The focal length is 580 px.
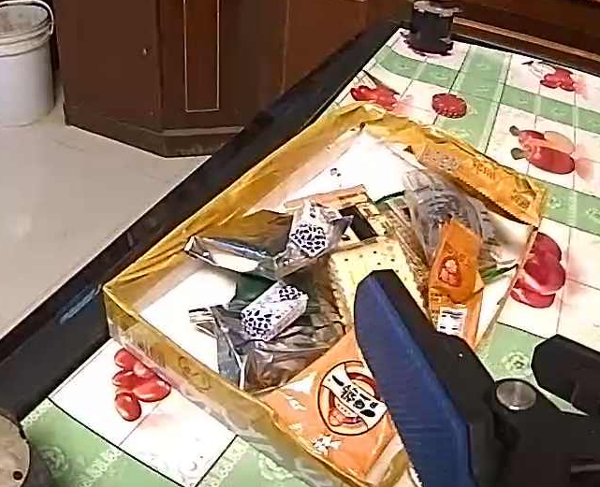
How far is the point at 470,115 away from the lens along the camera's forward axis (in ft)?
1.951

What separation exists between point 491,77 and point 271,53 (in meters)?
1.034

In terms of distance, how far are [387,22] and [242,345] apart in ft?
1.988

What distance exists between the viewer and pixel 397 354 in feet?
0.352

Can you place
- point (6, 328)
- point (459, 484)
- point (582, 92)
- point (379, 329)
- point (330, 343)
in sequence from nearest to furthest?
point (459, 484), point (379, 329), point (330, 343), point (582, 92), point (6, 328)

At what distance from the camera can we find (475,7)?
1301 mm

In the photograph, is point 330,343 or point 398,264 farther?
point 398,264

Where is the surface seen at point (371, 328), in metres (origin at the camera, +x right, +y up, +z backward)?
(0.015, -0.018, -0.120)

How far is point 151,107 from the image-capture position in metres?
1.670

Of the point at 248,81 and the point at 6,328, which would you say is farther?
the point at 248,81

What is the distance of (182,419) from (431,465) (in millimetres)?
233

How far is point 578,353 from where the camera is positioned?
0.548ft

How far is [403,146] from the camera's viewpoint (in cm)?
49.0

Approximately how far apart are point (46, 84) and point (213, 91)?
2.077ft

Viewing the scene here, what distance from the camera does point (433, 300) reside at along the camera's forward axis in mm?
316

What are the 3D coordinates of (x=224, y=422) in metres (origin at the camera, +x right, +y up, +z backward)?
(-0.036, -0.096, -0.296)

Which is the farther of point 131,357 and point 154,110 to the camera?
point 154,110

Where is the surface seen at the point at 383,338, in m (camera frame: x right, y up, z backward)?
(0.017, -0.019, -0.114)

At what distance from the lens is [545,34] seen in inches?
50.14

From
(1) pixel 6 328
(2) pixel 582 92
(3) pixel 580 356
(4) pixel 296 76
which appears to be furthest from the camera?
(4) pixel 296 76

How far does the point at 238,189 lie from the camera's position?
0.383 metres

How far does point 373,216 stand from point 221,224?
11.1 cm

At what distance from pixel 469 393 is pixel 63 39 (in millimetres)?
1862
